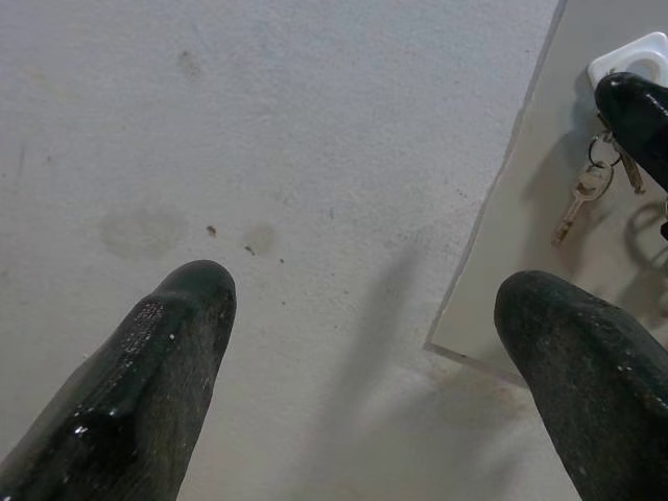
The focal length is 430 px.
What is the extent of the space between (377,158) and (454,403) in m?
0.190

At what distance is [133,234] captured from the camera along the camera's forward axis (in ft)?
1.120

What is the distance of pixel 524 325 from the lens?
0.299 ft

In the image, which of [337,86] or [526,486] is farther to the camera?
[526,486]

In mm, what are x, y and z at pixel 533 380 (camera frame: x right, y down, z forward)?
(41, 27, 88)

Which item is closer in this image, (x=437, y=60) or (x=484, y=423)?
(x=437, y=60)

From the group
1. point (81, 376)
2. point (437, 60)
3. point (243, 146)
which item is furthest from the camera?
point (243, 146)

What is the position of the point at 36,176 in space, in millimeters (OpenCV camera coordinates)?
(-250, -61, 349)

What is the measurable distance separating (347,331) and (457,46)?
21.0 centimetres

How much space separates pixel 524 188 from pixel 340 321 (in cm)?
15.9

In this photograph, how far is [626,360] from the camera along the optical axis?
0.064 meters

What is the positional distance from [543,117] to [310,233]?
0.561 feet

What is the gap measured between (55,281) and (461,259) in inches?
13.41

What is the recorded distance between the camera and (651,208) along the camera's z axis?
256mm

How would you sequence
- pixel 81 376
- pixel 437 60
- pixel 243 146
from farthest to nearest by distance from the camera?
pixel 243 146
pixel 437 60
pixel 81 376

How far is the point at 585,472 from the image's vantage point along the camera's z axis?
0.071m

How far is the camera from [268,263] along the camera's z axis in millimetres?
322

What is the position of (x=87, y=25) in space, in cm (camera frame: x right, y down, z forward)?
(-18.6, -16.8, 31.3)

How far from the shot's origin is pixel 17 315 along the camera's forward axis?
1.256ft

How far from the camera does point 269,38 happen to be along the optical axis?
0.943ft

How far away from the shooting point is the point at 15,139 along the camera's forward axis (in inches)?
13.60

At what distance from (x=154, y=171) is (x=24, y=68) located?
134mm

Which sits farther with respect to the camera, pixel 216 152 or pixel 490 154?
pixel 216 152
